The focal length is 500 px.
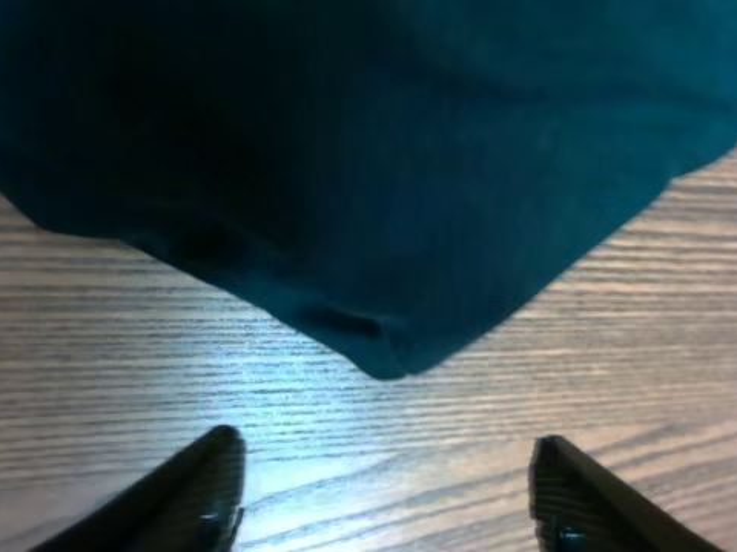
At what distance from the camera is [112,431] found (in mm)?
140

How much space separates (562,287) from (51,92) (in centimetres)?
13.8

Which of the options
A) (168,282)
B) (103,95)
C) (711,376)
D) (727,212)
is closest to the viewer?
(103,95)

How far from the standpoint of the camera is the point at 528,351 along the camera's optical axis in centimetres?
15.6

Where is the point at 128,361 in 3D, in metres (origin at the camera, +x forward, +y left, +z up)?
(0.133, 0.063, -0.022)

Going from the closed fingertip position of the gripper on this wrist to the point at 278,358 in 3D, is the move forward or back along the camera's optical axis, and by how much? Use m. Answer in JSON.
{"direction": "forward", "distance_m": 0.046}

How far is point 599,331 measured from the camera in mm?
158

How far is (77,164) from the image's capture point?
0.107m

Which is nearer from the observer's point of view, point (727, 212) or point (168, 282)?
point (168, 282)

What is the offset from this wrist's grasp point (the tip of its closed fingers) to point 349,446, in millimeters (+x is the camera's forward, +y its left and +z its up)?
(62, 9, -20)

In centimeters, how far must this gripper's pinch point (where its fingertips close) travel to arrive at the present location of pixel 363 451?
6.8

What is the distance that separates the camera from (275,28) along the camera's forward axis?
108mm

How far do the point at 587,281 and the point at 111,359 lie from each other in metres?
0.137

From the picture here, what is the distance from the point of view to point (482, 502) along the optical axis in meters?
0.179

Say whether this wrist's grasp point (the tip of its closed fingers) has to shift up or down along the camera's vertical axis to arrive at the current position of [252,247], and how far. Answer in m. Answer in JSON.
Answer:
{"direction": "up", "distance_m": 0.041}

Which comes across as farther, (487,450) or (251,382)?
(487,450)

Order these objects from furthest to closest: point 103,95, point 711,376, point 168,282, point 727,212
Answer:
point 711,376, point 727,212, point 168,282, point 103,95

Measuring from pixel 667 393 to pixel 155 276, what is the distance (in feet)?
0.571

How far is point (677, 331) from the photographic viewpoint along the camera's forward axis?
165 mm

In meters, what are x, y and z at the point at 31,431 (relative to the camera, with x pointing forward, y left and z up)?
(0.135, 0.089, -0.041)

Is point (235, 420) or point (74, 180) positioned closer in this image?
point (74, 180)

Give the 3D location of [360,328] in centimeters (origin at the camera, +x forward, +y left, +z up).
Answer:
(13.6, 0.2, -1.4)

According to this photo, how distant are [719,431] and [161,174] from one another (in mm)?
217

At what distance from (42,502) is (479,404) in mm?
132

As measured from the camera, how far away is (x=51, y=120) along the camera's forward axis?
10.4 centimetres

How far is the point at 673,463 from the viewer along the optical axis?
19.1 centimetres

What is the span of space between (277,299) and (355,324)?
0.022 meters
